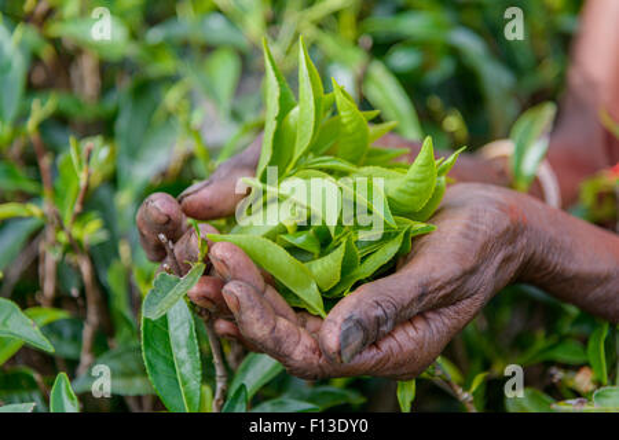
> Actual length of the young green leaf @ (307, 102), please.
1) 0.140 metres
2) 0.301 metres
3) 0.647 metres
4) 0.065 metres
4
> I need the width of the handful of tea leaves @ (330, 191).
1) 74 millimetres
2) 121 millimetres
2
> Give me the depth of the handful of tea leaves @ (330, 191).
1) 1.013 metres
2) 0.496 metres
2
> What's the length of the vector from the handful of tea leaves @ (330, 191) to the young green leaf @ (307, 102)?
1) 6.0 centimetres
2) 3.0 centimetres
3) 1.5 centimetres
1
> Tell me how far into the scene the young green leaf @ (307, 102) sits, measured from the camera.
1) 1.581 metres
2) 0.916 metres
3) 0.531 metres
3
